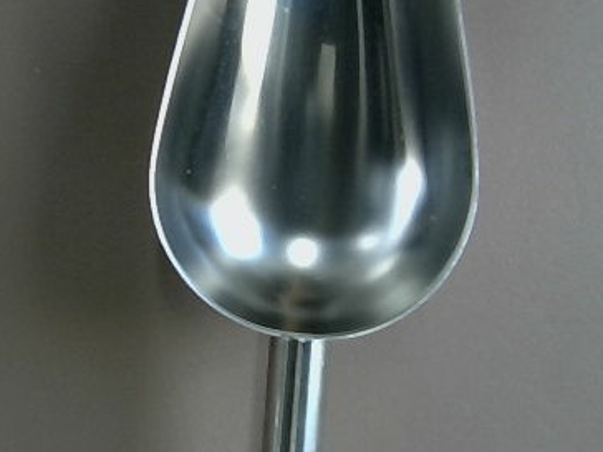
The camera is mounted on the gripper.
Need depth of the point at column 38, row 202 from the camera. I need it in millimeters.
about 255 mm
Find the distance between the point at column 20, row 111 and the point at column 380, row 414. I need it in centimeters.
about 16.3 cm
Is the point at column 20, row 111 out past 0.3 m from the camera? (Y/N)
N
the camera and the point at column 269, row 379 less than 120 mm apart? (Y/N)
N
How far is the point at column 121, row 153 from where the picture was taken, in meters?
about 0.256 m
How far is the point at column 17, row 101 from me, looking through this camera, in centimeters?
about 25.1 cm
